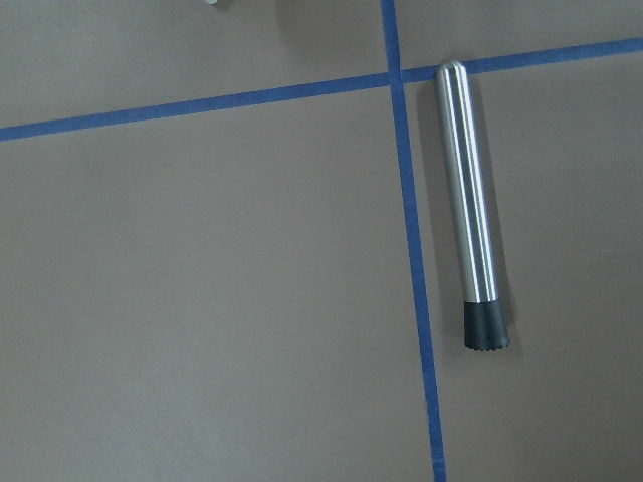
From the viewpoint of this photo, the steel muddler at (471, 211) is 34.3 centimetres away.
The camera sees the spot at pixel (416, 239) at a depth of 35.8 centimetres.
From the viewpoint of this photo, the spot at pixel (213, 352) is 37.7 centimetres away.
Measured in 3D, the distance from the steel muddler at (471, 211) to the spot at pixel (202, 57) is 23.3 centimetres.
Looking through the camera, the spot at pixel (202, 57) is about 35.4 centimetres away.
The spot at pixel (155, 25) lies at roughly 35.4 centimetres from the camera.
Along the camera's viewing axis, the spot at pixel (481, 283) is 34.4 centimetres out.
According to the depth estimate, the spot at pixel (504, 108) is 34.6 centimetres from the camera.
